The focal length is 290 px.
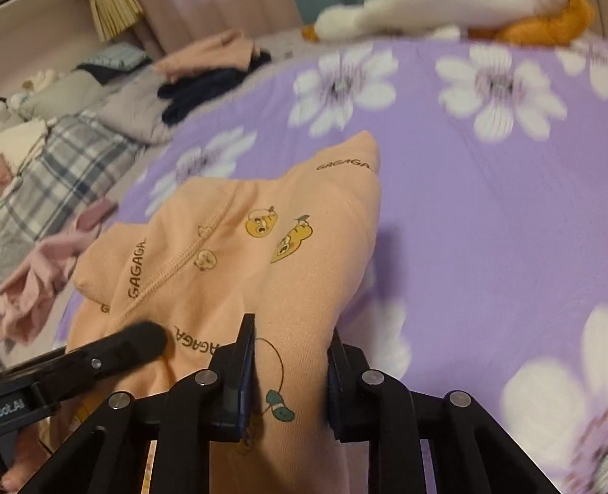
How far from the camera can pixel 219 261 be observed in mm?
152

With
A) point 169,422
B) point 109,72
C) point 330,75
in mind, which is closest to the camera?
point 169,422

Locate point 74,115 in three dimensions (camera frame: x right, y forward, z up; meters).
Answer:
(-0.814, 0.726, 0.478)

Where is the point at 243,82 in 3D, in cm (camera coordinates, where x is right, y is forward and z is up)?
(-15.0, 64.8, 42.2)

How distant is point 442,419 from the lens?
6.1 cm

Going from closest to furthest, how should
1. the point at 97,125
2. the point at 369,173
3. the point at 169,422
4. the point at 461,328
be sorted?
the point at 169,422, the point at 369,173, the point at 461,328, the point at 97,125

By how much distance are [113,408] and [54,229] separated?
2.579 feet

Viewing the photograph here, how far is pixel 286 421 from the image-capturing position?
0.244 feet

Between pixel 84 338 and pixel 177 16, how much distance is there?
5.444 feet

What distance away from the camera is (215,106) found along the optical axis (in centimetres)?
66.8

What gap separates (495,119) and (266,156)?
0.365 meters

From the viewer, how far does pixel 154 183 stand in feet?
1.920

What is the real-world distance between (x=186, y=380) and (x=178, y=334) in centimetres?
6.9

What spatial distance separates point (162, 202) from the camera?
0.501 m

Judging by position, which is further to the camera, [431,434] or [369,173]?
[369,173]

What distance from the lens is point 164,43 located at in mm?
1190

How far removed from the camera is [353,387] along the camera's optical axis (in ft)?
0.245

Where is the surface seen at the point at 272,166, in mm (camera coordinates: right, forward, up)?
(-48, 439, 126)

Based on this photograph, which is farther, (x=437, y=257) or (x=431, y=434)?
(x=437, y=257)

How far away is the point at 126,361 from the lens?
0.106 metres

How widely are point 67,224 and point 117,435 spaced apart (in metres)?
0.808

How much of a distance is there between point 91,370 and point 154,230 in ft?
0.274

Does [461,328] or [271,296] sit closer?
[271,296]
